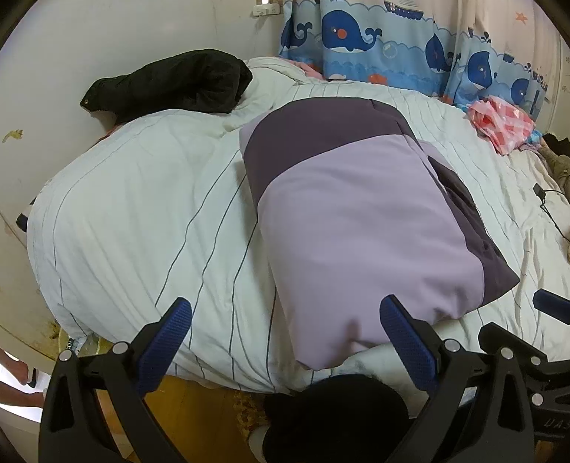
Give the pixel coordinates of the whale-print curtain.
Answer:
(395, 43)

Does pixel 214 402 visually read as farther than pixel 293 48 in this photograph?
No

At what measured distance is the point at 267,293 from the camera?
0.292m

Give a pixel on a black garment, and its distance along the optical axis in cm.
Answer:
(173, 83), 44.0 cm

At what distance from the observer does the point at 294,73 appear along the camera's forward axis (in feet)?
2.819

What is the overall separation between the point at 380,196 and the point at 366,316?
0.366 feet

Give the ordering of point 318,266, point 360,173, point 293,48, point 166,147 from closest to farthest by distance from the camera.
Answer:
point 318,266, point 360,173, point 166,147, point 293,48

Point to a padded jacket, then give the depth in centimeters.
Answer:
(359, 217), 19.6 centimeters

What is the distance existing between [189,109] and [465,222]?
63.2cm

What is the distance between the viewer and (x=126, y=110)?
17.93 inches

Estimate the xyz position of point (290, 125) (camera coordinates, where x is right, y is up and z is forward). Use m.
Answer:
(0.007, 0.147, 0.292)

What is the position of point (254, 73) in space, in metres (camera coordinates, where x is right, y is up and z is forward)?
(-0.125, 0.652, 0.769)

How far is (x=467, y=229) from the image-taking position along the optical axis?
18.8 cm

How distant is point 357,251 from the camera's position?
181mm

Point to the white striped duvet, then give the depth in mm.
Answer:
[144, 217], 315 mm

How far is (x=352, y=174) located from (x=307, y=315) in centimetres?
14.2

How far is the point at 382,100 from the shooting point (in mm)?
782

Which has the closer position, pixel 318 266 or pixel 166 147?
pixel 318 266

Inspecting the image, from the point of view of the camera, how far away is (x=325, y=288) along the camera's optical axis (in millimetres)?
173

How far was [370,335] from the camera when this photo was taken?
15.4 cm

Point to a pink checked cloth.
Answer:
[503, 125]

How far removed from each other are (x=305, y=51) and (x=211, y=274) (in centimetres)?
119.0
